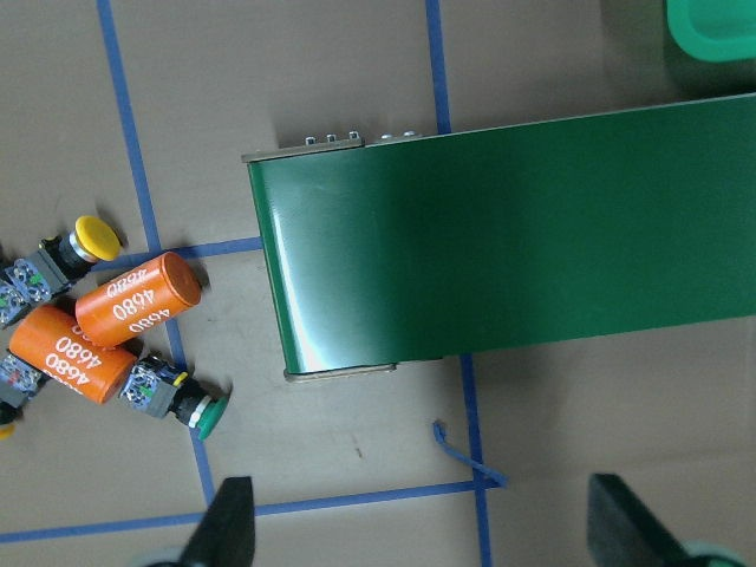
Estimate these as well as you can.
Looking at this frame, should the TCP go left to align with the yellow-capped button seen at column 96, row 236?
yes
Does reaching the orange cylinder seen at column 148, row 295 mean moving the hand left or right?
Looks like left.
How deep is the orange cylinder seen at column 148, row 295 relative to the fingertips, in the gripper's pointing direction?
Approximately 23.9 centimetres.
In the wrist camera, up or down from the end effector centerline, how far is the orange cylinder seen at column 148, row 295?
About 2.5 centimetres up.
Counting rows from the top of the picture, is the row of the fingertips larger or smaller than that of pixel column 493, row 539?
The row number is smaller for the fingertips.
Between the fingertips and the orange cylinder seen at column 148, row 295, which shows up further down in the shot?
In the shot, the fingertips appear further down.
